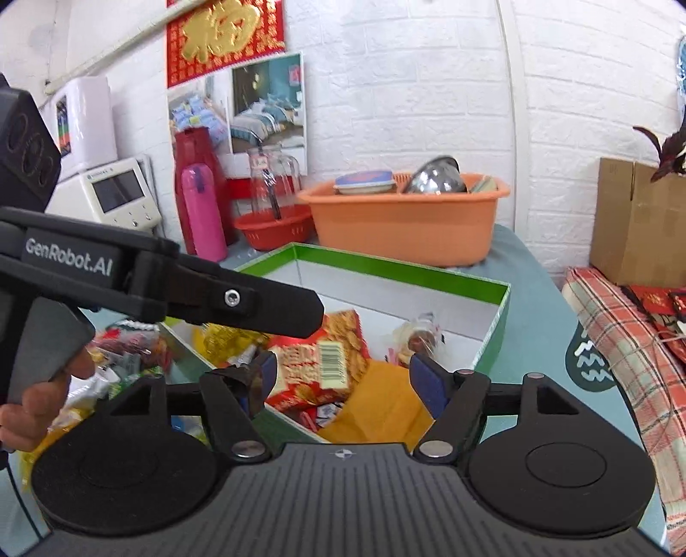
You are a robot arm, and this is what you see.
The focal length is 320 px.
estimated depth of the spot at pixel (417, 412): 17.8 cm
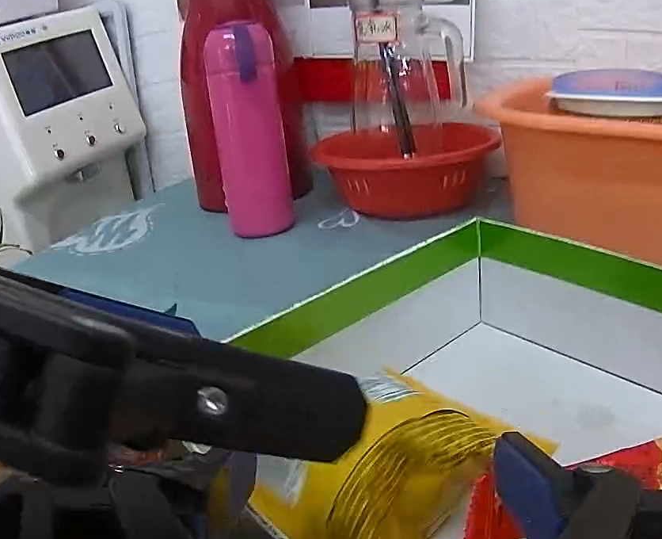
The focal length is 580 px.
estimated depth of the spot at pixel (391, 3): 52.7 cm
